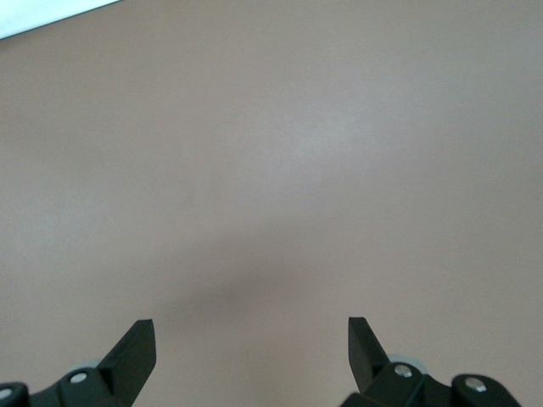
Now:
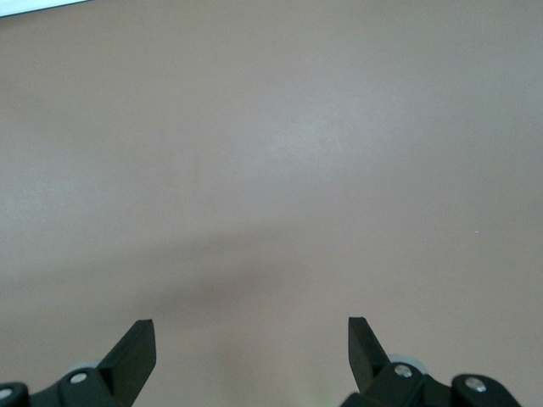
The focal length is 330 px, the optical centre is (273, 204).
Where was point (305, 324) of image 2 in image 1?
hidden
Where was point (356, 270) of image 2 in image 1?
[407, 284]
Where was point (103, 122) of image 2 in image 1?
[109, 143]
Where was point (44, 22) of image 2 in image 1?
[37, 41]
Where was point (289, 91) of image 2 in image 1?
[312, 88]
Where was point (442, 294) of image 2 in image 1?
[511, 303]
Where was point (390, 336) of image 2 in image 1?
[453, 355]
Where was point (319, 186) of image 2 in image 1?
[356, 191]
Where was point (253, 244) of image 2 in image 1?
[286, 264]
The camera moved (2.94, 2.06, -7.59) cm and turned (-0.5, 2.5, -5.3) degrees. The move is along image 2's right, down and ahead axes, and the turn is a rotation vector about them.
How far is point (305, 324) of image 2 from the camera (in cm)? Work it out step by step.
In image 1: hidden, so can't triangulate
Estimated depth: about 67.5 cm
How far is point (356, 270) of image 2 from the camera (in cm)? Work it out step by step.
In image 1: (407, 284)
Lens distortion: small
Without the rotation = (407, 284) rotated by (0.5, -2.5, 5.3) degrees = (383, 291)
Disparity in x = 383 - 356 = 27 px
Pixels from centre = 383 - 273 = 110 px
Depth = (focal length * move right - pixels from centre * move ahead) / disparity = (330 * 2.94 - 110 * (-7.59)) / 27 = (970.2 - (-834.9)) / 27 = 1805.1 / 27 = 66.9 cm
